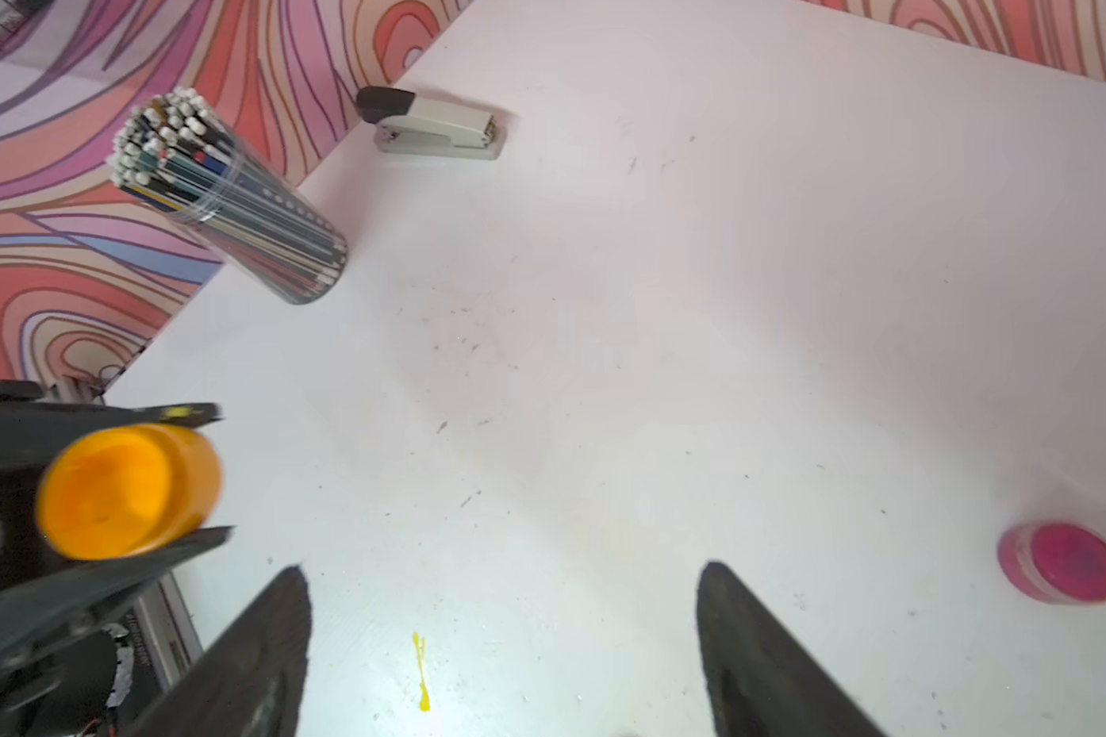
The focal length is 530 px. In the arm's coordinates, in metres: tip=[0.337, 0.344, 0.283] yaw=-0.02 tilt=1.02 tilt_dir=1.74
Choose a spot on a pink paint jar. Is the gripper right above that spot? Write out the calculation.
Pink paint jar: at (1058, 562)
Spot straight below the gripper: (643, 616)
Error right in the image ≈ 0.194 m
Error up in the image ≈ 0.020 m
Image right, in the arm's axes = (cos(yaw), sin(yaw)) = (cos(-0.02), sin(-0.02)) = (1.000, -0.020)
Image up, in the arm's axes = (-sin(yaw), cos(yaw)) = (0.020, 1.000)
Move = error right × image right + error up × image up = 0.194 × (1.000, -0.020) + 0.020 × (0.020, 1.000) = (0.194, 0.016) m
Target = tip + move = (0.337, 0.344) + (0.194, 0.016) = (0.531, 0.360) m
Length of the move = √(0.194² + 0.016²) = 0.195 m
Lined up (within 0.02 m)? 0.195 ≥ 0.02, so no
